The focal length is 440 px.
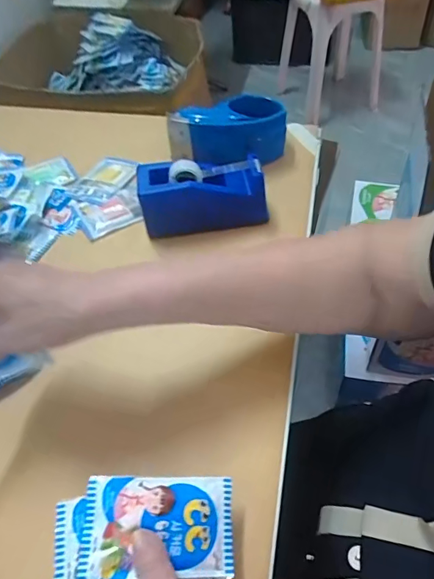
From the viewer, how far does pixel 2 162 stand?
0.663 metres

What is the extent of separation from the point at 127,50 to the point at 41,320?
4.035 ft

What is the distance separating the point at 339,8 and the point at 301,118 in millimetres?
465

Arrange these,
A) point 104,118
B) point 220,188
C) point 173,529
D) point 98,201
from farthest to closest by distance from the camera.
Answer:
point 104,118
point 98,201
point 220,188
point 173,529

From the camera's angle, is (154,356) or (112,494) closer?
(112,494)

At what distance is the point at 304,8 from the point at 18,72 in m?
0.984

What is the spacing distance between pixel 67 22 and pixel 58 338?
1.379 metres

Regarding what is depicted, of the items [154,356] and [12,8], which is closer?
[154,356]

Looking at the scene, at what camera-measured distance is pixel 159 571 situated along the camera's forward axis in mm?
268

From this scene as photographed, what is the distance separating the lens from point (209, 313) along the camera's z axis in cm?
34.9

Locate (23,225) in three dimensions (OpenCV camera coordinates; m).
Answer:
(-0.228, -0.073, 0.545)

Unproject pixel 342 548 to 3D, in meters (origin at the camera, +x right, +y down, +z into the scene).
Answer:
(0.113, 0.233, 0.371)

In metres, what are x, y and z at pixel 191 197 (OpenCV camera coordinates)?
(-0.028, -0.104, 0.517)

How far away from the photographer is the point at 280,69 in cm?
210.9

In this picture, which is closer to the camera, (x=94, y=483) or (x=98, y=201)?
(x=94, y=483)

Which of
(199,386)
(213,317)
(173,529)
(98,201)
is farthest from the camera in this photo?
(98,201)

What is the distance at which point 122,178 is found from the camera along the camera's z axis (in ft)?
2.024

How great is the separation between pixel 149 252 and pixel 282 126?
25.4 cm

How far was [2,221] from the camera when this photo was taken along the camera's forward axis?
537 millimetres

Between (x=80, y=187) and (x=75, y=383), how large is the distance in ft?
0.993

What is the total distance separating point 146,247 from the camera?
535 mm

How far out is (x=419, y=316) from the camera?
33.4 centimetres

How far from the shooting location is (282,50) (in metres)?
2.178
